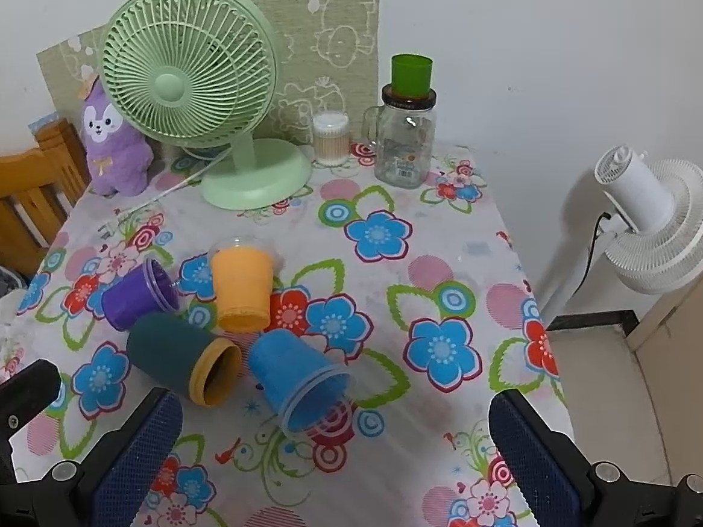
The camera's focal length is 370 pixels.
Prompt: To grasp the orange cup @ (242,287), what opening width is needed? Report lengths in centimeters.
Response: It measures about 6.0 cm.

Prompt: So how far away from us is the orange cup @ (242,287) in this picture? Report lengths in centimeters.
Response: Roughly 35.4 cm.

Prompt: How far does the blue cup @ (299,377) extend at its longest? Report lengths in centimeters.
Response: I make the blue cup @ (299,377) about 9.0 cm.

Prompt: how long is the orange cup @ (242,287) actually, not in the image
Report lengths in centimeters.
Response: I'd guess 9.0 cm.

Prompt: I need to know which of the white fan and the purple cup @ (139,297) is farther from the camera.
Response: The white fan is the farther one.

